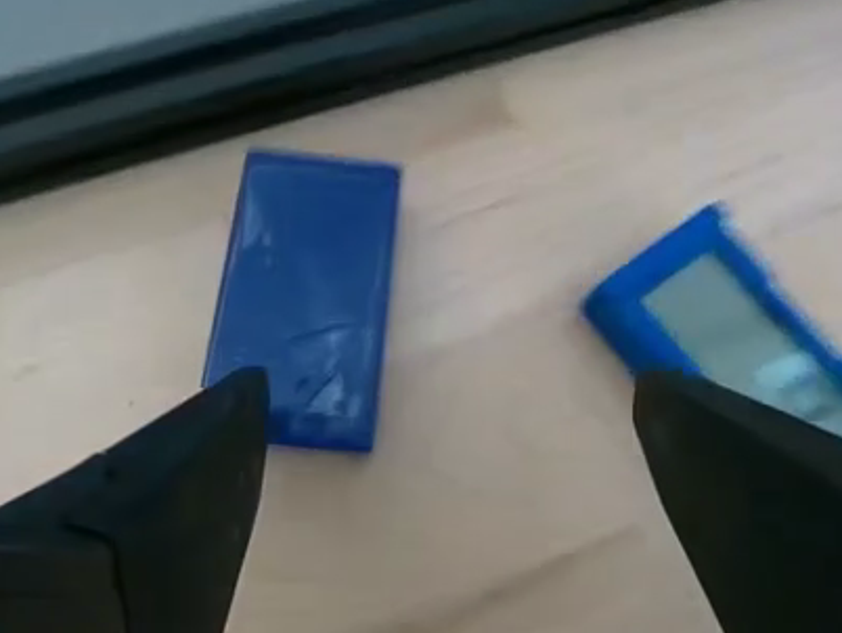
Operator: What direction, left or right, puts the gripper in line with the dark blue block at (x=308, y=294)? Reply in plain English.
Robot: To center on the dark blue block at (x=308, y=294), the arm must translate left.
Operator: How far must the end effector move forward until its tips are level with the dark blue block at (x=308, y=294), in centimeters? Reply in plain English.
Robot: Along where the gripper points, the separation between its tips and the dark blue block at (x=308, y=294) is 3.9 centimeters.
